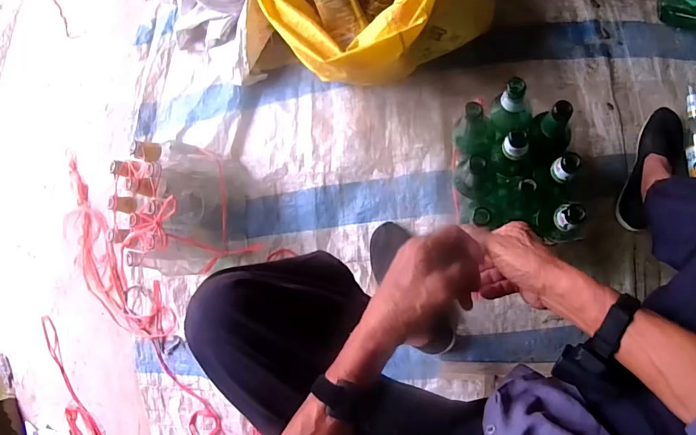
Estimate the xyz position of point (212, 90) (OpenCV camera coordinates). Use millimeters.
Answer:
(-340, -310, 1021)

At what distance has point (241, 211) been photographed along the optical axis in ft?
3.087

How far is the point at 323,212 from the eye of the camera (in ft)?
2.926

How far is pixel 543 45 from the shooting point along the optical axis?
78.4 cm

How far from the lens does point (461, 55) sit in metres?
0.838

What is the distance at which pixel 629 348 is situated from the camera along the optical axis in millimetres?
321

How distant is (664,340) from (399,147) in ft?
2.079

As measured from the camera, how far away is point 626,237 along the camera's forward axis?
70.7 centimetres

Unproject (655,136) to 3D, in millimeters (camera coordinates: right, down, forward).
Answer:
(556, -164, 663)

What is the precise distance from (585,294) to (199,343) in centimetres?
38.1

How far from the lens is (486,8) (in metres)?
0.782

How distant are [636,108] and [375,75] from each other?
1.724 ft

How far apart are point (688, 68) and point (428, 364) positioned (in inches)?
32.56

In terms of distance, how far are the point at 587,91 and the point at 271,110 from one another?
67.0 cm

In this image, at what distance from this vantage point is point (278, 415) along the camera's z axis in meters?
0.400

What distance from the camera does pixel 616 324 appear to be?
332 millimetres

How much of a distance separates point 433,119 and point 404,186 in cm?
14.4

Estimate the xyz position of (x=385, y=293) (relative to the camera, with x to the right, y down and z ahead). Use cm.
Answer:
(3.3, 6.9, 39.7)
